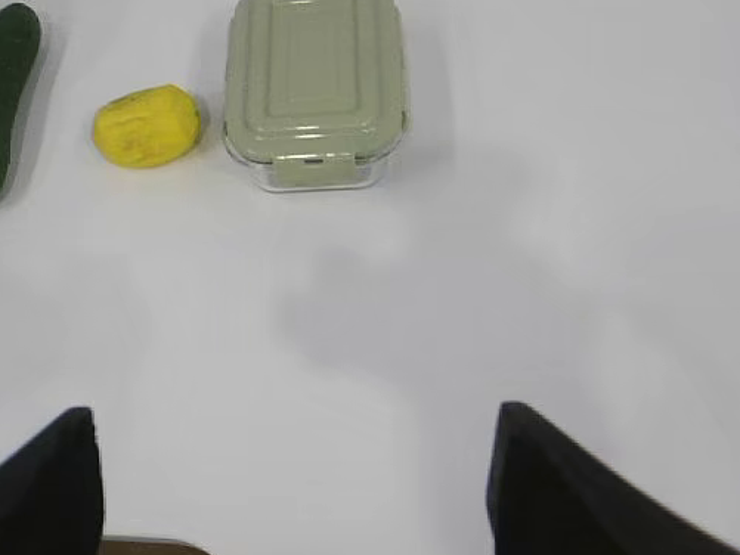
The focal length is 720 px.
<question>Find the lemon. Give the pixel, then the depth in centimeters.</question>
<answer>(146, 124), 45 centimeters</answer>
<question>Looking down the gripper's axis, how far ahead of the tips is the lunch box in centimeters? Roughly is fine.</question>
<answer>around 34 centimeters</answer>
